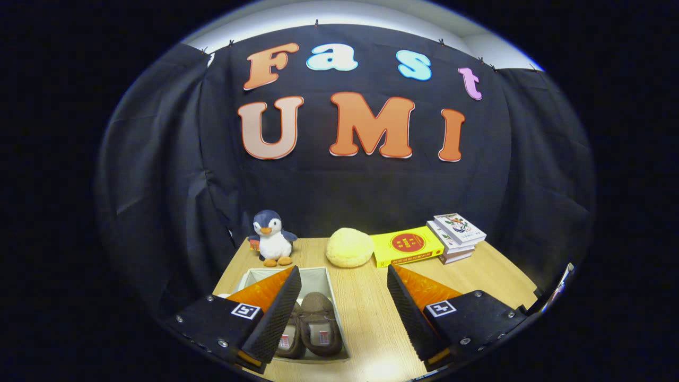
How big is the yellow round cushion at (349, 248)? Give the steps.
Real span ~ 15.2 cm
Edges: (328, 241), (371, 255)
Span in pixels = sqrt((371 - 328)**2 + (255 - 241)**2) = 45 px
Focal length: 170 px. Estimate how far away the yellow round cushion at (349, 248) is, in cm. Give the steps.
Depth = focal length * real span / span in pixels = 170 * 15.2 / 45 = 57.4 cm
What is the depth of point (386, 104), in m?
0.62
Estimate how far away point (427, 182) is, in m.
0.78
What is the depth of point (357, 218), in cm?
83.2
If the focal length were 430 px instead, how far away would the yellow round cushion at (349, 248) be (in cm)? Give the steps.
Depth = focal length * real span / span in pixels = 430 * 15.2 / 45 = 145.2 cm
